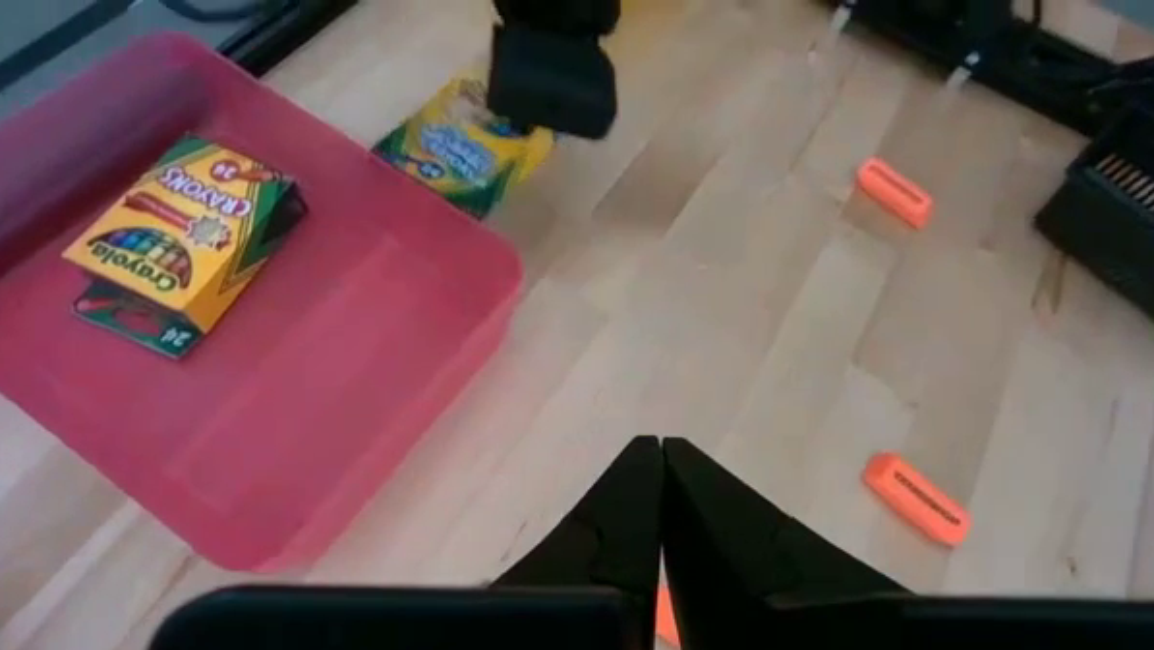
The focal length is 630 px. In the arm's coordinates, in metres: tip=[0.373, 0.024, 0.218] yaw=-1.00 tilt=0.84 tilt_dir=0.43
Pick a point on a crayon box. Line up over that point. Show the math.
Crayon box: pixel (178, 236)
Where the gripper would land: (546, 602)
Error right in the picture ≈ -0.205 m
Error up in the picture ≈ 0.172 m
Picture right, in the arm's axes = (cos(yaw), sin(yaw)) = (cos(-1.00), sin(-1.00)) = (0.540, -0.841)
Picture up, in the arm's axes = (-sin(yaw), cos(yaw)) = (0.841, 0.540)
Move = error right × picture right + error up × picture up = -0.205 × (0.540, -0.841) + 0.172 × (0.841, 0.540) = (0.034, 0.265) m
Target = tip + move = (0.373, 0.024) + (0.034, 0.265) = (0.407, 0.289) m
Length of the move = √(0.034² + 0.265²) = 0.267 m
Lined up before the move (within 0.02 m)? 0.267 ≥ 0.02, so no
